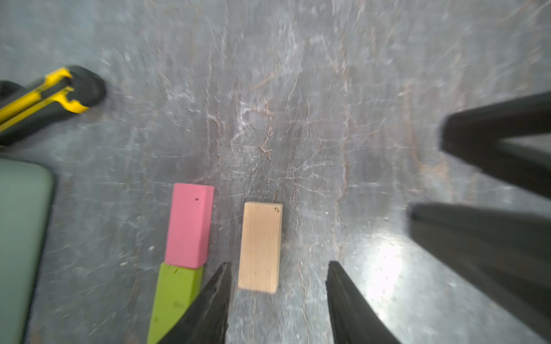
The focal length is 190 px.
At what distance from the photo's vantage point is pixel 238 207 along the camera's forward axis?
163 millimetres

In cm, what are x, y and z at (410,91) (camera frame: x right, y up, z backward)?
(10.8, 5.7, -15.6)

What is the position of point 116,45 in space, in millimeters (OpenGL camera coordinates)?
(-163, 115, -194)

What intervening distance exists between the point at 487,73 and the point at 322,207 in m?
0.16

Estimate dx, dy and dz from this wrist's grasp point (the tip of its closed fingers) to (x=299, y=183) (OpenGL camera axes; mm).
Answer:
(18, 38, -64)

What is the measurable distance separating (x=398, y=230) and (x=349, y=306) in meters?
0.10

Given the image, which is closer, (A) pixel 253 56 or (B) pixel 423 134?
(B) pixel 423 134

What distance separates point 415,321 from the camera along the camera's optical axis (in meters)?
0.14

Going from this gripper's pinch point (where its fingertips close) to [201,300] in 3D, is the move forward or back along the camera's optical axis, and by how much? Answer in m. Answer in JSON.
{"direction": "back", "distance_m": 0.026}

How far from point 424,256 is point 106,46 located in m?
0.34

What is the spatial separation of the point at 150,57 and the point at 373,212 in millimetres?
243

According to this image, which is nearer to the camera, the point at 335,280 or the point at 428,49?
the point at 335,280

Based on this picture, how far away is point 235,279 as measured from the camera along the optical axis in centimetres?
15.8

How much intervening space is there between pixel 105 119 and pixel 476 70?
32.8 cm

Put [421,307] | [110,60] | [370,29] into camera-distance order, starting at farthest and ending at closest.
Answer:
[110,60]
[370,29]
[421,307]

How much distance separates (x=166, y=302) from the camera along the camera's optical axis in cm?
14.8

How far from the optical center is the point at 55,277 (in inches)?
7.00

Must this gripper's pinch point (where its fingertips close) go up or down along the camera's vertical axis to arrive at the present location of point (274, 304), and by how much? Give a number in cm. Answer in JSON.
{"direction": "down", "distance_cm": 5.1}

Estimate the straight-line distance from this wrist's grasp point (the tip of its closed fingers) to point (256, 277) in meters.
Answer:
0.06

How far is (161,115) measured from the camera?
180 mm

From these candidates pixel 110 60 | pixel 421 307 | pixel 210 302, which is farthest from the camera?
pixel 110 60

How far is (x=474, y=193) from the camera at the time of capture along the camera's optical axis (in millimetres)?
143

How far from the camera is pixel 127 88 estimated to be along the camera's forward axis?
7.38 inches

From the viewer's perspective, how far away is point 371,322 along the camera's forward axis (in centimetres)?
6.1

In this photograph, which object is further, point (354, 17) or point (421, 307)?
point (354, 17)

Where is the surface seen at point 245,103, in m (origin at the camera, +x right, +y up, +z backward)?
(-0.029, 0.053, -0.171)
